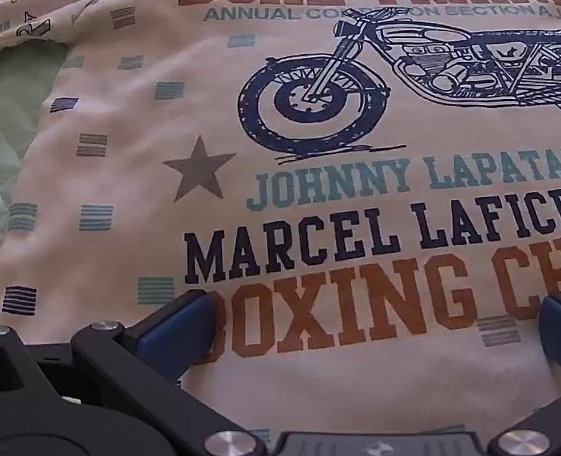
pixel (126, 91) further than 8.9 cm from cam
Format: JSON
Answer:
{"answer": true}
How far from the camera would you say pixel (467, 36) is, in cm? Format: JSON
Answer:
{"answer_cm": 21.1}
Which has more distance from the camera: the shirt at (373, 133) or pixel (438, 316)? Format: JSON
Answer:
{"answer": "shirt at (373, 133)"}
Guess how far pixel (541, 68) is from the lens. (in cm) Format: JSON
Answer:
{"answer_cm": 19.3}
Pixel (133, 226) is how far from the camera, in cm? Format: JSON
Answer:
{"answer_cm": 16.2}
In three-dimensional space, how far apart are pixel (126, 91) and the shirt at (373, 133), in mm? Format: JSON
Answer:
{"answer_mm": 106}
